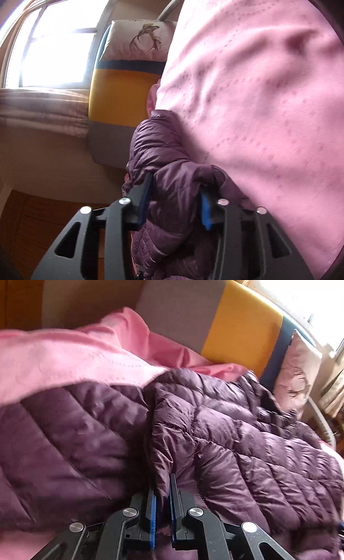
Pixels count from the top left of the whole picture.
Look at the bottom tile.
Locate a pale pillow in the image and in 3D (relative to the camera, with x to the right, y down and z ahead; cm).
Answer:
(299, 370), at (74.2, -30.7, 78.2)

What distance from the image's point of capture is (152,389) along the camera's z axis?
0.715ft

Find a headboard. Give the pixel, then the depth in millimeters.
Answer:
(218, 315), 754 millimeters

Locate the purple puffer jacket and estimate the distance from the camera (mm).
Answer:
(231,451), 189 mm

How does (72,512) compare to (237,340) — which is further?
(237,340)

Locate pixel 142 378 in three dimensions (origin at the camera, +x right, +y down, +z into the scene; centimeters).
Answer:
(-4.7, -6.7, 27.3)

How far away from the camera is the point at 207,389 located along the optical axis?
0.775ft

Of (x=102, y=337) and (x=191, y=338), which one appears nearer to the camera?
(x=102, y=337)

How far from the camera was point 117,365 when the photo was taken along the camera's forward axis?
27.9 cm

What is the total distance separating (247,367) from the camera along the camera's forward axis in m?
0.90

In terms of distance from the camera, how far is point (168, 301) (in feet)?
2.35

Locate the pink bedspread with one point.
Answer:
(23, 362)

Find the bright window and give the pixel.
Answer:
(330, 292)

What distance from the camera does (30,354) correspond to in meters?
0.24

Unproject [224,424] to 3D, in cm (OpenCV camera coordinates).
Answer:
(6.6, 0.5, 20.8)

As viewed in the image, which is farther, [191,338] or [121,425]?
[191,338]

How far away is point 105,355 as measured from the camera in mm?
295

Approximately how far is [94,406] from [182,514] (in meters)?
0.14

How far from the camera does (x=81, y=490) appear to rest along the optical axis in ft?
0.35

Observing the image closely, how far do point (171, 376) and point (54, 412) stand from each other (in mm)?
157

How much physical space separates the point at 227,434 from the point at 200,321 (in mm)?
777

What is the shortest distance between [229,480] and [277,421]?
0.20 m
